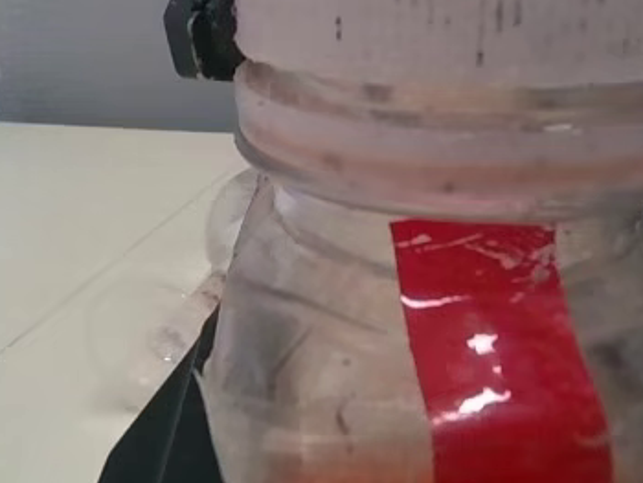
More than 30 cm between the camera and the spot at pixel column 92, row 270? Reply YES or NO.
YES
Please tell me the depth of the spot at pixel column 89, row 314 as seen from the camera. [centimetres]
39.4 cm
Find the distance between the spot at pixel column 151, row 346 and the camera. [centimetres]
36.0 cm
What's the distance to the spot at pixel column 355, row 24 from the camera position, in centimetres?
5.8 cm
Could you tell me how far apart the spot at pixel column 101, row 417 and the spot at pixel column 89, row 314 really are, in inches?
3.6 in
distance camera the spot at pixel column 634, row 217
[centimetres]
6.4 cm
